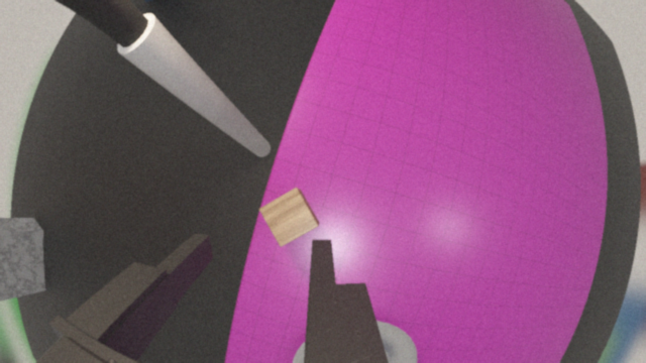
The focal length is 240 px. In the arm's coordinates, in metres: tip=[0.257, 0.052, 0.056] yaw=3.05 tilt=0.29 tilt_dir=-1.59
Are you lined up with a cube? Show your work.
Cube: pixel (290, 217)
Spot straight below the gripper: (282, 233)
Offset right in the picture ≈ 0.007 m
Offset up in the picture ≈ 0.015 m
Picture right, in the arm's axes = (cos(yaw), sin(yaw)) = (cos(3.05), sin(3.05)) = (-0.996, 0.091)
Picture up, in the arm's axes = (-sin(yaw), cos(yaw)) = (-0.091, -0.996)
Move = offset right × picture right + offset up × picture up = 0.007 × (-0.996, 0.091) + 0.015 × (-0.091, -0.996) = (-0.008, -0.014) m
Goal = tip + move = (0.257, 0.052) + (-0.008, -0.014) = (0.249, 0.038) m
Distance to move = √((-0.008)² + (-0.014)²) = 0.016 m
Lined up (within 0.02 m)? 0.016 < 0.02, so yes
